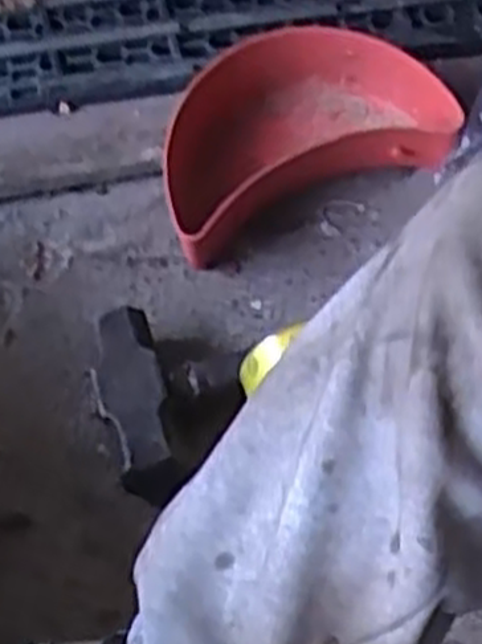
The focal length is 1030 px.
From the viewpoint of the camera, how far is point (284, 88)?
888 millimetres

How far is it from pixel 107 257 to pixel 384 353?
487mm

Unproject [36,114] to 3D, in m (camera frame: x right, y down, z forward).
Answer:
(-0.169, -0.170, 0.916)

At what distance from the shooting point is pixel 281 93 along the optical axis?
890 millimetres

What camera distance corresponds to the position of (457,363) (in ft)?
1.29

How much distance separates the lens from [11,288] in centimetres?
86.1

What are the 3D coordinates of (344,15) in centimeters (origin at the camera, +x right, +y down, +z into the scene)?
(9.4, -26.6, 93.5)

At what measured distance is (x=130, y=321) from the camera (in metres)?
0.78

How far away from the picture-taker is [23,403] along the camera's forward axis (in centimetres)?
80.6

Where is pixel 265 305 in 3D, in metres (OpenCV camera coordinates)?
(0.021, -0.012, 0.838)

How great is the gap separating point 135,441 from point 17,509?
110 millimetres

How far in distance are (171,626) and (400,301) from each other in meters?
0.19

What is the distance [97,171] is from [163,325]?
15.0 cm

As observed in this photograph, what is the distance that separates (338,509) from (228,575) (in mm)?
76

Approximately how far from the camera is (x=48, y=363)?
32.32 inches

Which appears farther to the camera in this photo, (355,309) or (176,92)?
(176,92)

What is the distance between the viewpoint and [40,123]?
2.994ft

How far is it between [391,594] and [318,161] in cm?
49.0

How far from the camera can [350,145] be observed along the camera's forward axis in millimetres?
844
